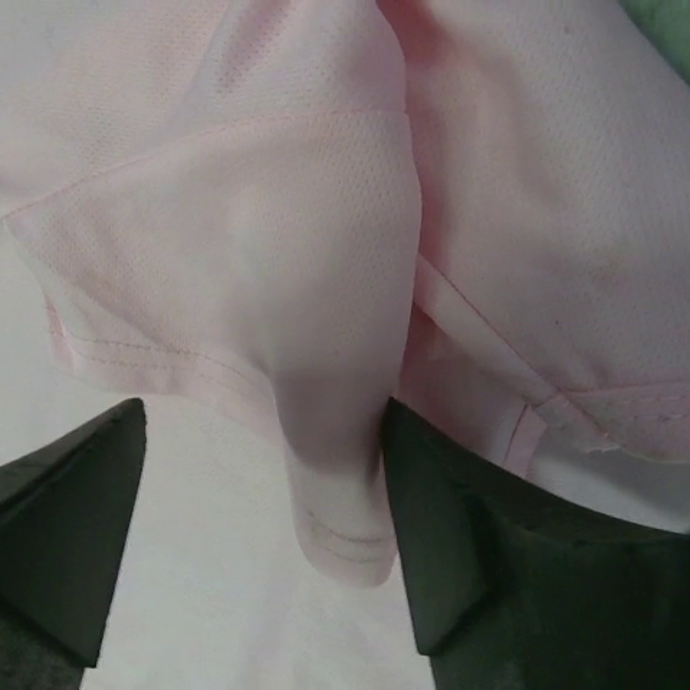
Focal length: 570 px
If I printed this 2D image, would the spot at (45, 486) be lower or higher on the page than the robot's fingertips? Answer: lower
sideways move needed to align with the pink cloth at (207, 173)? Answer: 0.012m left
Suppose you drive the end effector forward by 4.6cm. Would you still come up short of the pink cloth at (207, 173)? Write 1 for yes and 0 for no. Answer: 0
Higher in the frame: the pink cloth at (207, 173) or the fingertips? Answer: the pink cloth at (207, 173)
